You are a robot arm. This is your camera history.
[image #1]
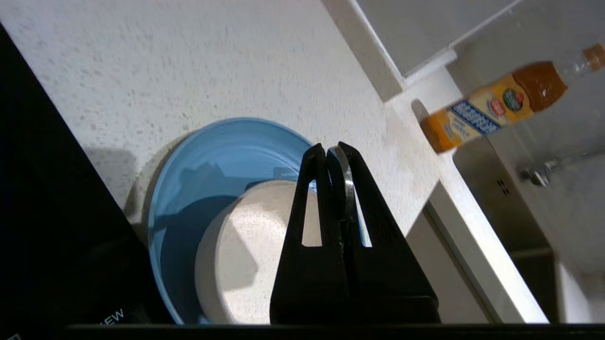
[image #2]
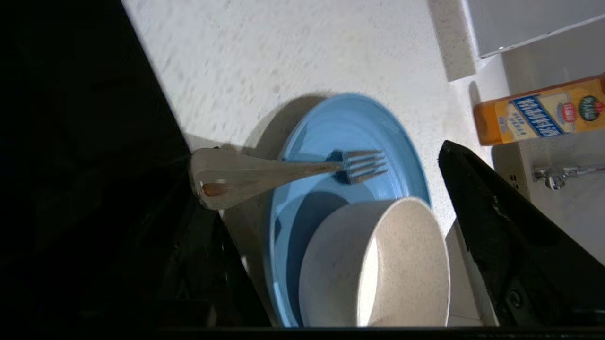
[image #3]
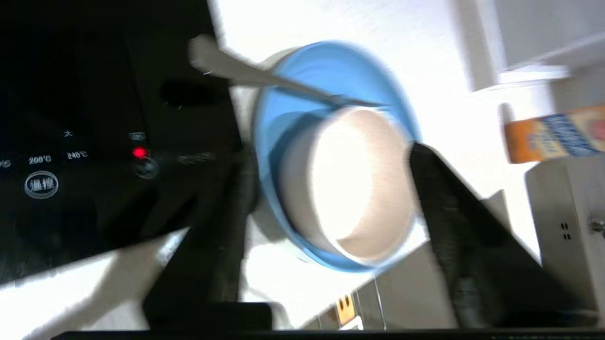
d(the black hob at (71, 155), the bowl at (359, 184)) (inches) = 7.9
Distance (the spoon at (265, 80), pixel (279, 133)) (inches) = 1.6
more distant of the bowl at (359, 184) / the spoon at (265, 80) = bowl
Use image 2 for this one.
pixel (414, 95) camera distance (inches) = 13.5
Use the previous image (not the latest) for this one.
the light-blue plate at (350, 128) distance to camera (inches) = 8.8
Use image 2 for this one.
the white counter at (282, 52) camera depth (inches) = 8.1
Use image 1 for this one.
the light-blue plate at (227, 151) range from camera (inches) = 9.9
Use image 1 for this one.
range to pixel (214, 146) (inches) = 9.5
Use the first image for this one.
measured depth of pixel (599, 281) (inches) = 35.2
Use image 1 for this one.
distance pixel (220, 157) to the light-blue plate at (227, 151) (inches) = 0.3
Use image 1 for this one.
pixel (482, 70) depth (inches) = 35.9
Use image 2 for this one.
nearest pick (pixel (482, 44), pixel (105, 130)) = pixel (105, 130)
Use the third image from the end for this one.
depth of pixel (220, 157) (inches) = 9.7
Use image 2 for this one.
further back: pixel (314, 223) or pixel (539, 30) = pixel (539, 30)
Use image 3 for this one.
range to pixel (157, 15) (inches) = 7.5
